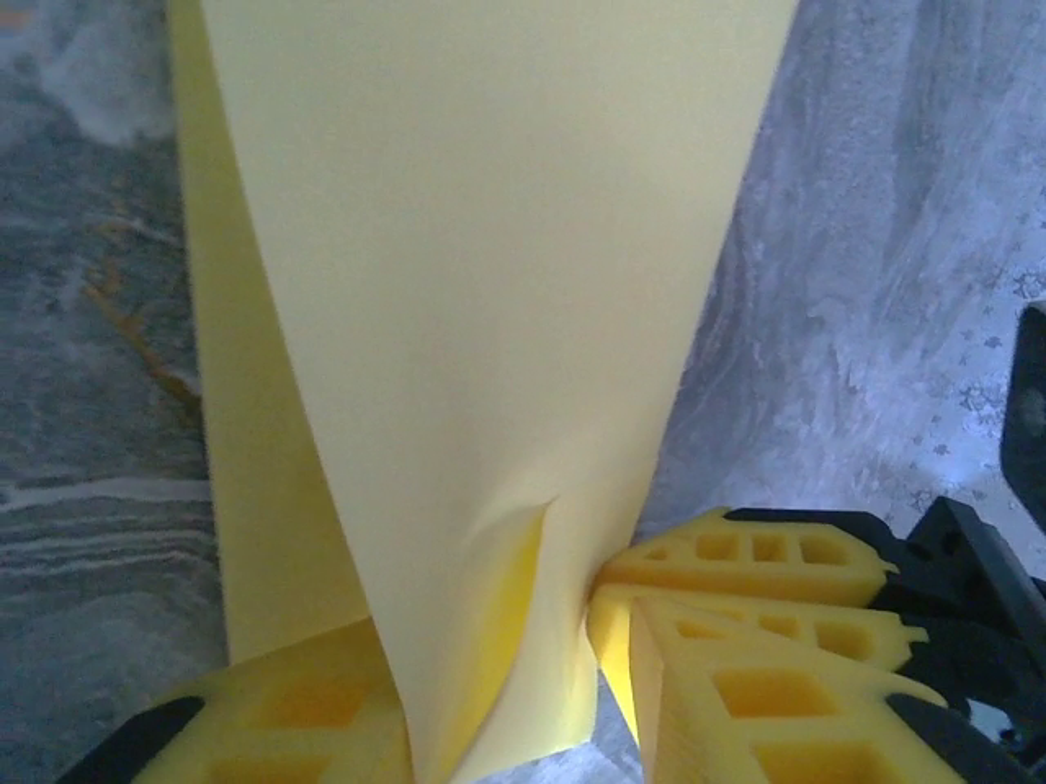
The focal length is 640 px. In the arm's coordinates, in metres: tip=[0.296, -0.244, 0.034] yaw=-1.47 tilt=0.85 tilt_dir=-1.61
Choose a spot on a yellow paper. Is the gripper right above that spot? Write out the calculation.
Yellow paper: pixel (487, 187)
Where the gripper would land: (470, 582)
Error right in the picture ≈ 0.009 m
Error up in the picture ≈ 0.059 m
Picture right, in the arm's axes = (cos(yaw), sin(yaw)) = (cos(-1.47), sin(-1.47)) = (0.101, -0.995)
Picture up, in the arm's axes = (-sin(yaw), cos(yaw)) = (0.995, 0.101)
Move = error right · picture right + error up · picture up = 0.009 · (0.101, -0.995) + 0.059 · (0.995, 0.101) = (0.060, -0.003) m
Target = tip + move = (0.296, -0.244) + (0.060, -0.003) = (0.356, -0.247) m
Length of the move = √(0.060² + (-0.003)²) = 0.060 m
Lined up (within 0.02 m)? 0.060 ≥ 0.02, so no
